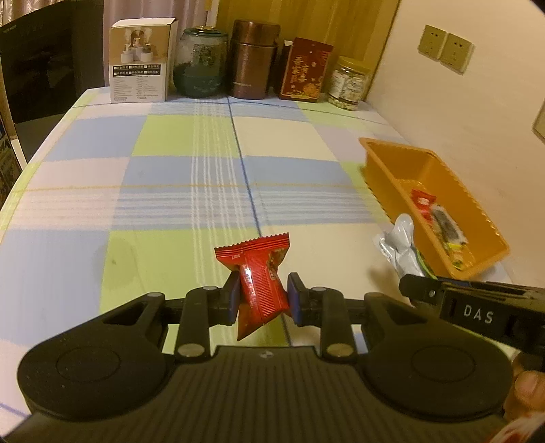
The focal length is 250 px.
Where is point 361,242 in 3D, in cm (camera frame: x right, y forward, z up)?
(12.6, 31.6, -3.5)

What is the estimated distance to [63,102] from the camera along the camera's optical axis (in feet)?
1.782

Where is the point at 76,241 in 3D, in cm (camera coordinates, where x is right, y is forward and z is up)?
(-21.5, 23.2, -3.0)

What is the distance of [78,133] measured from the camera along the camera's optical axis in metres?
0.368

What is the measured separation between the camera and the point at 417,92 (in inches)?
20.94

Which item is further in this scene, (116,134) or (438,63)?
(438,63)

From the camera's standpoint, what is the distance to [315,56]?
1.709ft

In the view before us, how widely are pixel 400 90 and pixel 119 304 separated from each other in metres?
0.790

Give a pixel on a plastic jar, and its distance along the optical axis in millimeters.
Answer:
(351, 83), 585 millimeters

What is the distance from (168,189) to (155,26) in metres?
0.349

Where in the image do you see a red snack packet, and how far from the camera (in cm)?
[261, 276], 14.2 cm

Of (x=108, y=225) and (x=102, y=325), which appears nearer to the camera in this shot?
(x=102, y=325)

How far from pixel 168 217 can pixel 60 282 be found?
151 millimetres

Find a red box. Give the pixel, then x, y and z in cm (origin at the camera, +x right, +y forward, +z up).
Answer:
[304, 70], at (9.6, 54.5, 35.5)

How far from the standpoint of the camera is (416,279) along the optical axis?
162 mm

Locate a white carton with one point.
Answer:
(141, 62)

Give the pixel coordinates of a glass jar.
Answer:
(200,62)

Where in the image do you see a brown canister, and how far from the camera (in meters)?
(253, 58), 0.496 meters

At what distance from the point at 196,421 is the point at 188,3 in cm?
153.0

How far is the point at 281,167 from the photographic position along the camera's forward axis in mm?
397

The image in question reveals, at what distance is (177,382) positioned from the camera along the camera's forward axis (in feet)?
0.155

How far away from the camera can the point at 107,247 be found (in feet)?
0.786
